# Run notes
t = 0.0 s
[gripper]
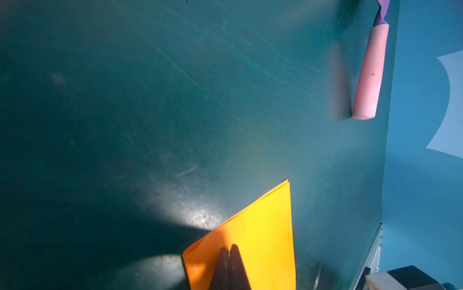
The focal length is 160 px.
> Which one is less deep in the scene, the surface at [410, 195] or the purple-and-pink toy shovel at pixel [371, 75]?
The purple-and-pink toy shovel at pixel [371, 75].
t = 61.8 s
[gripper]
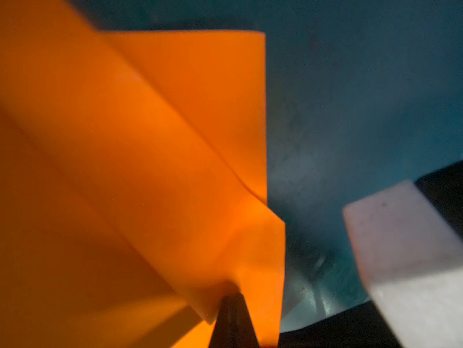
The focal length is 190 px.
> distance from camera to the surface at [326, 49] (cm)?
Around 9.0 cm.
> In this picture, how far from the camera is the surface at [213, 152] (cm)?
Around 6.8 cm.
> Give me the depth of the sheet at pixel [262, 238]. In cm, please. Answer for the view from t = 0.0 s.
Around 12.1 cm.
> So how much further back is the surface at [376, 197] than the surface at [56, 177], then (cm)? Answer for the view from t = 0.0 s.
Around 37.5 cm.
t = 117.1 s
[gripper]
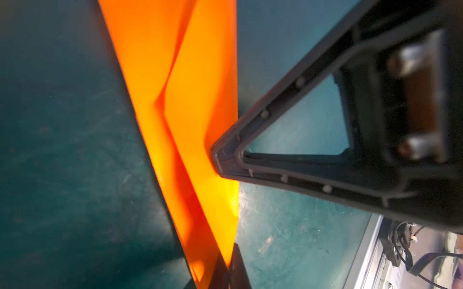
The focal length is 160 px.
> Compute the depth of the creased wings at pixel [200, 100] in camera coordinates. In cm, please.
Around 8.7 cm.
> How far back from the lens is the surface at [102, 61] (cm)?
Around 7.0 cm.
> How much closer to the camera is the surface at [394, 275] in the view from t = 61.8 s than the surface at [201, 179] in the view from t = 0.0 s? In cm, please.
4.1 cm.
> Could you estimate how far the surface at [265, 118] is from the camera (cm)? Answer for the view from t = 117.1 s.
Around 6.5 cm.
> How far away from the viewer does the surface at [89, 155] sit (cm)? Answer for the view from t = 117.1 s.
Around 6.7 cm.
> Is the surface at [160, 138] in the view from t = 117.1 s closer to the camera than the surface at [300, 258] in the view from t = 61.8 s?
Yes.
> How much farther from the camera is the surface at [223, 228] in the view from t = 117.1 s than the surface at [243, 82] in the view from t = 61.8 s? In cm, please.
2.4 cm.
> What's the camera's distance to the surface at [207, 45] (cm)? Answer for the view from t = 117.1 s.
Around 9.0 cm.
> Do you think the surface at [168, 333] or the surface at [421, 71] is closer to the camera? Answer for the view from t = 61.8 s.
The surface at [168, 333].
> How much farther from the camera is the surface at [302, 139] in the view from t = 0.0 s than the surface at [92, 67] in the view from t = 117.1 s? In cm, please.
7.8 cm.
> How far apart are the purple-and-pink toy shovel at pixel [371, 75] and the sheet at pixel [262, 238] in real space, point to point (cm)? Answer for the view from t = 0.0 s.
Around 22.6 cm.
